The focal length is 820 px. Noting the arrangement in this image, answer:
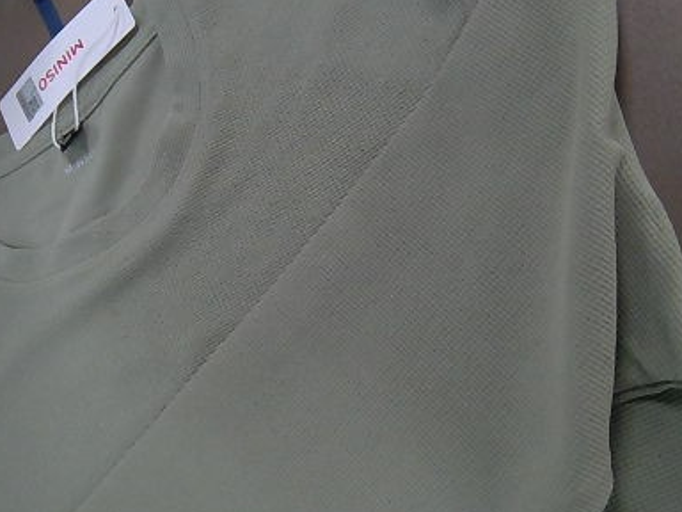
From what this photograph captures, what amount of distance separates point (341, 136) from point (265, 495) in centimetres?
16.4

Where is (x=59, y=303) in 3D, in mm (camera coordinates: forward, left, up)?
(426, 149, -25)

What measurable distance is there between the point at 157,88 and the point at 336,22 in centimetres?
10.2

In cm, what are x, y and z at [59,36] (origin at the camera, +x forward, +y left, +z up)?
(45.2, 15.6, 12.1)

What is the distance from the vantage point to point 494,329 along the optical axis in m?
0.328

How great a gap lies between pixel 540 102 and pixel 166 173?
18.3 cm

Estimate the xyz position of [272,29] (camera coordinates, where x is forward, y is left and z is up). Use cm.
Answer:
(39.5, 3.3, 10.8)

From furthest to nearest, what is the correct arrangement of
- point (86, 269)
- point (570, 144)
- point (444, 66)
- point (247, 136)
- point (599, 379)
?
point (86, 269), point (247, 136), point (444, 66), point (570, 144), point (599, 379)

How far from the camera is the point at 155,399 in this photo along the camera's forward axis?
39.3cm

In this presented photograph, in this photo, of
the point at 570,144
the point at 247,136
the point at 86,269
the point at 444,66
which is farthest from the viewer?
the point at 86,269

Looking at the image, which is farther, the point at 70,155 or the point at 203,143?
the point at 70,155

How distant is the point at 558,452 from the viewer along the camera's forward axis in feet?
0.985

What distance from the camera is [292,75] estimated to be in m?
0.387

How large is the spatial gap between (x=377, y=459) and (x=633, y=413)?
0.334 ft

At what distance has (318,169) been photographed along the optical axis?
0.374m

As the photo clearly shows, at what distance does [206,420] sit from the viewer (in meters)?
0.377

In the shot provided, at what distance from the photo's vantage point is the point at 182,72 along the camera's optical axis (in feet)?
1.358

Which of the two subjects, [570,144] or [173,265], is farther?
[173,265]

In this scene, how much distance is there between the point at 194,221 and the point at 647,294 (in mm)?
208

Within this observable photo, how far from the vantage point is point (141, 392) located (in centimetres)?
39.7

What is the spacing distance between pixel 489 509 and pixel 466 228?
111 millimetres

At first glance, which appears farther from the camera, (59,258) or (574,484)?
(59,258)

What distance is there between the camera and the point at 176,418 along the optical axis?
0.385 meters
